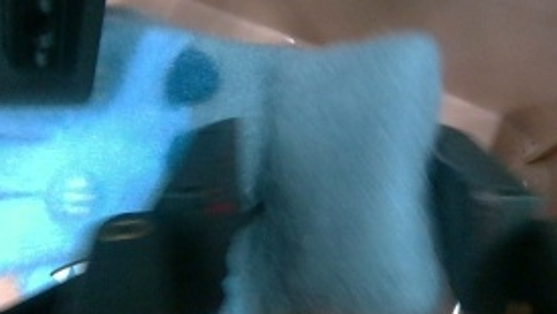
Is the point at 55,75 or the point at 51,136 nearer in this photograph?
the point at 55,75

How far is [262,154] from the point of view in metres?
0.091

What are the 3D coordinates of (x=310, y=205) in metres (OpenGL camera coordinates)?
(0.006, -0.009, -0.085)

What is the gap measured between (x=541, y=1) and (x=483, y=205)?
2.59 inches

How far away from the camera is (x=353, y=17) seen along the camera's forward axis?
0.495ft

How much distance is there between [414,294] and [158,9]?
17.1 centimetres

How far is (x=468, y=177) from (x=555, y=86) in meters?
0.078

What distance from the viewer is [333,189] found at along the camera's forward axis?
0.273 ft

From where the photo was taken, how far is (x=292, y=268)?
3.34 inches

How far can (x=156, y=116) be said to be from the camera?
111 mm

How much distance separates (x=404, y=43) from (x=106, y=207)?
82 mm

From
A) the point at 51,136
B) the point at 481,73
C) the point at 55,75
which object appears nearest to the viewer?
the point at 55,75

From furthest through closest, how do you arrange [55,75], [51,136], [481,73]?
[481,73] → [51,136] → [55,75]

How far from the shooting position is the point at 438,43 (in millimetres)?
140

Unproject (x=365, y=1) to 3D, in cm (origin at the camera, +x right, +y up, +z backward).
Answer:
(2.8, 5.1, -14.0)

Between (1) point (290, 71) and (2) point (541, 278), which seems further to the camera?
(1) point (290, 71)

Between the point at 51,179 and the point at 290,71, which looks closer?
the point at 290,71

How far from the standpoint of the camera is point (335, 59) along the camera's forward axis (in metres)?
0.088

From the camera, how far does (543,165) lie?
0.148 m

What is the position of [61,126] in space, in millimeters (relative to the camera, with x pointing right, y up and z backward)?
(-52, 7, -107)

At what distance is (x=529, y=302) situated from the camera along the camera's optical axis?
0.068 metres

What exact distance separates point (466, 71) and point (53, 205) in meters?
0.131

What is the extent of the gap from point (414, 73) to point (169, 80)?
0.198ft
